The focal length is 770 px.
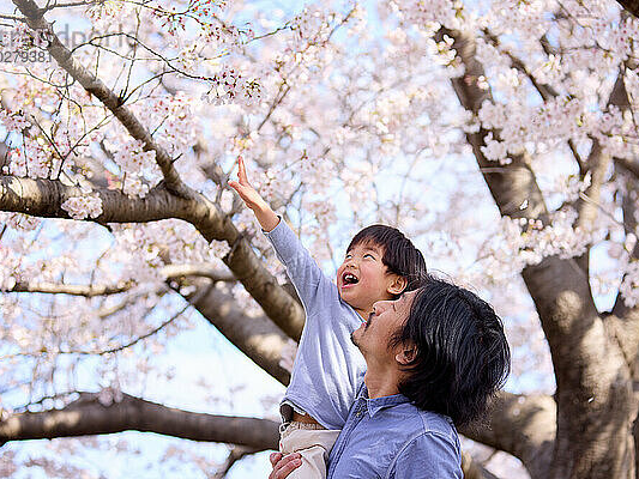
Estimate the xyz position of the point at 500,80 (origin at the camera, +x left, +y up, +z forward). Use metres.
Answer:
(-1.26, 1.10, 5.33)

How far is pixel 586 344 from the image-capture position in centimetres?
475

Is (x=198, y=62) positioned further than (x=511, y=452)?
No

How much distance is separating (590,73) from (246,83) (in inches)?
172

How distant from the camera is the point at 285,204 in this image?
15.2ft

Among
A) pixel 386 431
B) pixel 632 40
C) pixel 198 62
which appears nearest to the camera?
pixel 386 431

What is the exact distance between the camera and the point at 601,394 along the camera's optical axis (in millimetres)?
4676

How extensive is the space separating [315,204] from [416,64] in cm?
232

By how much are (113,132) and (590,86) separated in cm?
424

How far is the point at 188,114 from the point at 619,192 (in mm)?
4202

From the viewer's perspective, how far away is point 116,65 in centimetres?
475

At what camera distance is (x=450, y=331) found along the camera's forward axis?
71.7 inches

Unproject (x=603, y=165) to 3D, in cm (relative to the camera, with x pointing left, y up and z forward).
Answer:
(-194, 50, 524)

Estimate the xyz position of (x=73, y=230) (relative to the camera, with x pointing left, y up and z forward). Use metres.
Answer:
(1.85, 0.07, 5.81)

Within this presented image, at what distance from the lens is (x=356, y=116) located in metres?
5.86

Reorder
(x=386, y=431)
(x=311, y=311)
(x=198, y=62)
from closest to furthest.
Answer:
(x=386, y=431)
(x=311, y=311)
(x=198, y=62)

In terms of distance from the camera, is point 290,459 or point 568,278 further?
point 568,278

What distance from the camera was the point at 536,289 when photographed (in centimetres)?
494

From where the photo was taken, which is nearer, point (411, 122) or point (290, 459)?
point (290, 459)

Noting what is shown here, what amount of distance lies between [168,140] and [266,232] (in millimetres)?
1216

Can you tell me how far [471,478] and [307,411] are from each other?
7.88 feet

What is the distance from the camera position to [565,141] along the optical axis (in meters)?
5.38

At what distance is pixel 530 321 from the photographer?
26.8ft
